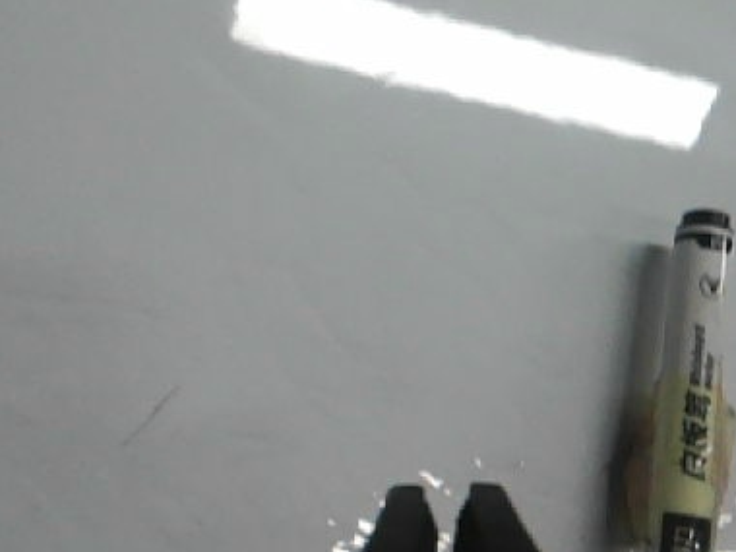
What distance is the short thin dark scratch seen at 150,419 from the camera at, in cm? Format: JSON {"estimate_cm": 21.4}
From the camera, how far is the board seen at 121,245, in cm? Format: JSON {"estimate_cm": 21.9}
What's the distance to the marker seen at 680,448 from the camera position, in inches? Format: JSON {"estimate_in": 9.2}
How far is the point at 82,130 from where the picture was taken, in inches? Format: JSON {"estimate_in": 8.7}
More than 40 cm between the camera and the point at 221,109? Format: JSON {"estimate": false}
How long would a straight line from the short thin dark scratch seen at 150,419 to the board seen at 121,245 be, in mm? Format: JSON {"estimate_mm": 39}
